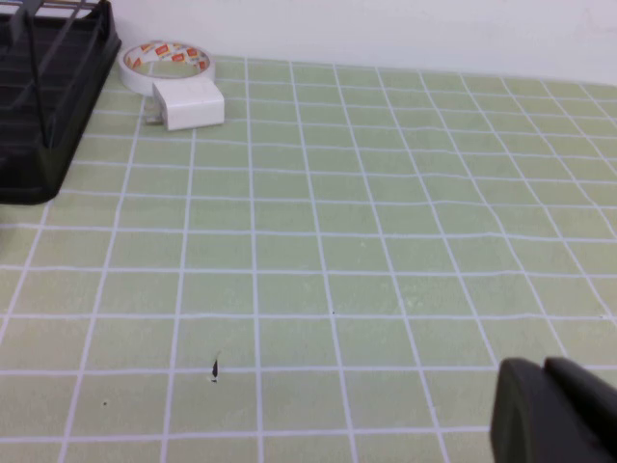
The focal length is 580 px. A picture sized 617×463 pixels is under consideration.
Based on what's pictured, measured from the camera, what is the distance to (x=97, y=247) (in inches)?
15.31

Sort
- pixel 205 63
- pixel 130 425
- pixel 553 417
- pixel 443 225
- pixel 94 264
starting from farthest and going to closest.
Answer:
1. pixel 205 63
2. pixel 443 225
3. pixel 94 264
4. pixel 130 425
5. pixel 553 417

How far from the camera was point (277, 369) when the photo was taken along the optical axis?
33.3 centimetres

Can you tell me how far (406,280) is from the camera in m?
0.401

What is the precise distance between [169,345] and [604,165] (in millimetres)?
434

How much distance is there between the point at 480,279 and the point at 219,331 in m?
0.186

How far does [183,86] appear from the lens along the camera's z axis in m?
0.514

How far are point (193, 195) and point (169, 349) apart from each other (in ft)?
0.475

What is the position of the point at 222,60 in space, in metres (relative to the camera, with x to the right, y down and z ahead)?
(-0.088, -0.194, 0.618)

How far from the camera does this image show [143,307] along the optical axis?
35.5cm

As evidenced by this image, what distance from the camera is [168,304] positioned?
14.15 inches

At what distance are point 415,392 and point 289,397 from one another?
0.236 feet

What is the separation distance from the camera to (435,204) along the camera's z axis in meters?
0.470

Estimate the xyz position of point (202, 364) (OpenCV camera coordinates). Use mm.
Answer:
(-58, 67, 329)

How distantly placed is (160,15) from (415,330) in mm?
437

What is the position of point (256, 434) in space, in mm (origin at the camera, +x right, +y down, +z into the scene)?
(-25, 98, 302)

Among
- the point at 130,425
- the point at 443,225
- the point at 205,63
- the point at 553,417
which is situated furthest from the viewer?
the point at 205,63

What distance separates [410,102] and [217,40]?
0.709ft

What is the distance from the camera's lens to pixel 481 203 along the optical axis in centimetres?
47.9

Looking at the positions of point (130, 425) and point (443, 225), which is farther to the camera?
point (443, 225)

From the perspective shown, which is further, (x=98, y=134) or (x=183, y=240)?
(x=98, y=134)

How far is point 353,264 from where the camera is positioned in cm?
40.6

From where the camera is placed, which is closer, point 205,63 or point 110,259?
point 110,259
